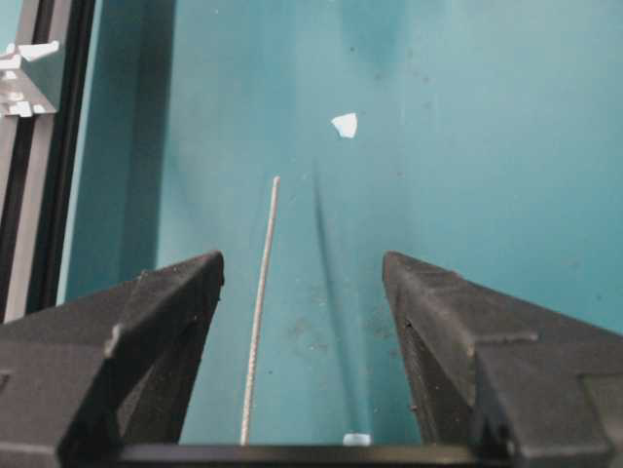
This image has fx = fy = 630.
Judging from the image, how far is the spot at <444, 174> from the spot at <477, 108> in cm? Leave out the unit.
3.2
Depth estimate for the spot at <139, 191>, please. Use cm. Leave out the unit.
24.6
What's the distance from my viewpoint to the spot at <196, 270> in cm? Leave out the unit.
10.7
